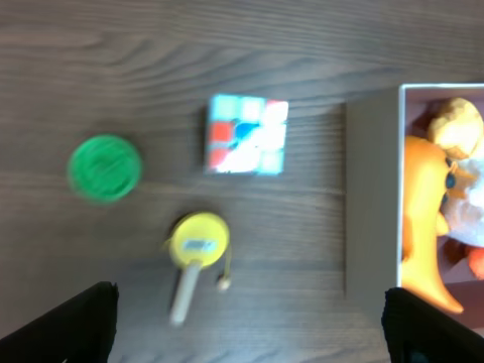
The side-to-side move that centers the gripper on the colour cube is 3 mm to the left.
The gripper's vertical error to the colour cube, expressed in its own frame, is 8 mm up.
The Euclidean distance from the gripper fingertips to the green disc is 209 mm.
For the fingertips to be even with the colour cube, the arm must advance 166 mm.
